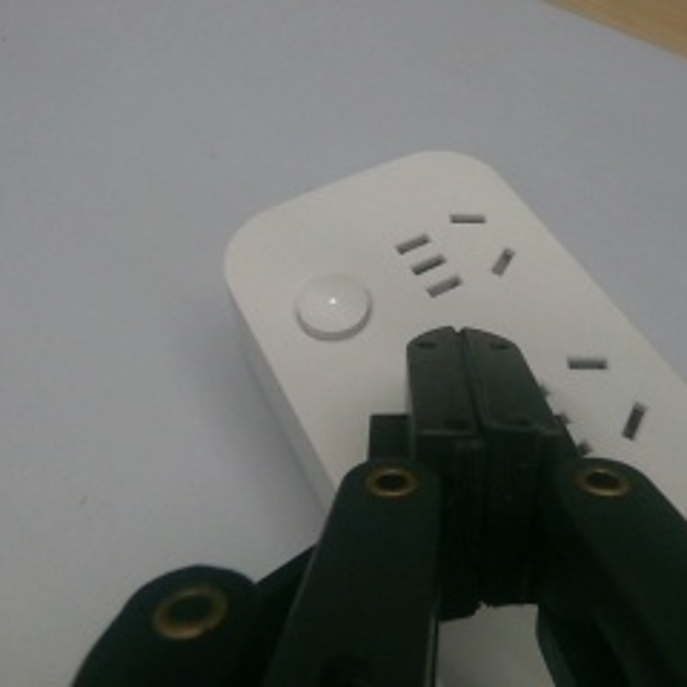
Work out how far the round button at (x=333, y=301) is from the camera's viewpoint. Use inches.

4.9 inches

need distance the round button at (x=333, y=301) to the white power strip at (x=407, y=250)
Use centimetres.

2.2 centimetres

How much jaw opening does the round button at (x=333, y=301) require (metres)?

0.015 metres

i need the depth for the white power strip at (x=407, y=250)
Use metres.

0.136 metres

